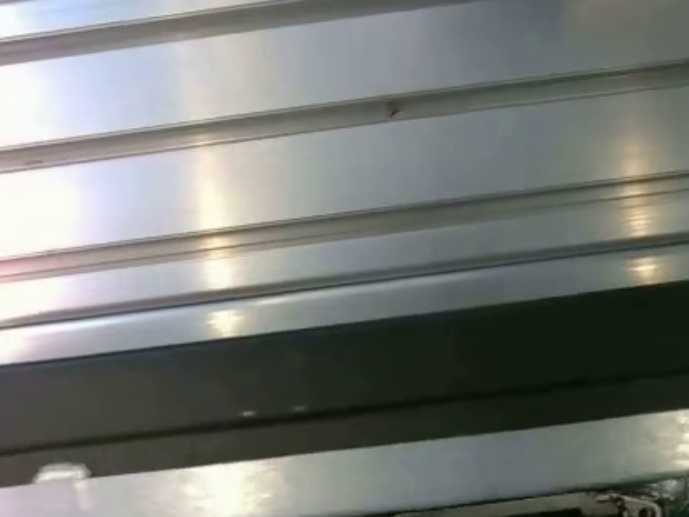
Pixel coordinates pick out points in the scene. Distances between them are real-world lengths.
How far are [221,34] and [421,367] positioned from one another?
0.710ft

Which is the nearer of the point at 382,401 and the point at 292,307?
the point at 382,401

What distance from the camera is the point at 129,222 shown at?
24.8 cm

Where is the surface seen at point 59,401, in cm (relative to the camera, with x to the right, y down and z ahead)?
(-2.7, 1.4, 6.4)

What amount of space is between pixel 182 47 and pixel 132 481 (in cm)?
21.4

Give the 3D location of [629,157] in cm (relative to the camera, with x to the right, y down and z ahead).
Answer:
(10.4, -3.7, 23.8)

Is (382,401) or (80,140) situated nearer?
(382,401)

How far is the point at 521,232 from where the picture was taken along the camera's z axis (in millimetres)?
238

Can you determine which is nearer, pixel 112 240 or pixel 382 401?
pixel 382 401

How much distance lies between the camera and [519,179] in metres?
0.241

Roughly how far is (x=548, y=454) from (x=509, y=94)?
20.4cm

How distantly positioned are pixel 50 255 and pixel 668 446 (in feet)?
0.778

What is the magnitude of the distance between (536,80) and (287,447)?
212 mm

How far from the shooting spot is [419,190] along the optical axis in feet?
0.798

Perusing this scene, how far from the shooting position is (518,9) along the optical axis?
24.4cm

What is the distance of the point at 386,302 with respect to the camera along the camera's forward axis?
235mm

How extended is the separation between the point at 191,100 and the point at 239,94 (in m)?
0.018

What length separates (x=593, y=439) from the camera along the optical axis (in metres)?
0.061

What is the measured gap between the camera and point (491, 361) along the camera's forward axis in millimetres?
61

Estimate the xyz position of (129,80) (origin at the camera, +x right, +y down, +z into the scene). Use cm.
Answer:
(-7.8, -6.4, 25.1)

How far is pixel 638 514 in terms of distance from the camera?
7.82 inches
